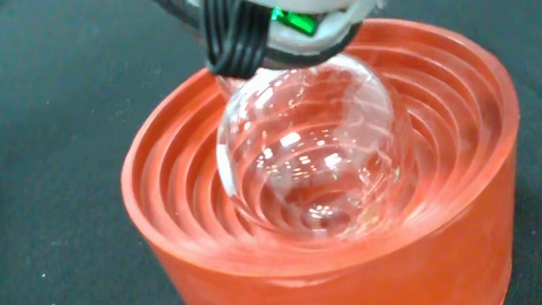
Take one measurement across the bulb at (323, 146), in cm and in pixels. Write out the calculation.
Actual size ~ 4.1 cm
Edge pixels: (217, 146), (389, 146)
Size in pixels = 389 - 217 = 172 px
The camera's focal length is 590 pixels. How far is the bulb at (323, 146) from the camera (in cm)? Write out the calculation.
Depth = focal length * actual size / size in pixels = 590 * 4.1 / 172 = 14.1 cm
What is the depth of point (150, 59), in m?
0.30
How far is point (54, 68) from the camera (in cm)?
31.6
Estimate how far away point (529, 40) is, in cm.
23.7
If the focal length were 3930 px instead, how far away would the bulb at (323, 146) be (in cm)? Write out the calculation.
Depth = focal length * actual size / size in pixels = 3930 * 4.1 / 172 = 93.7 cm
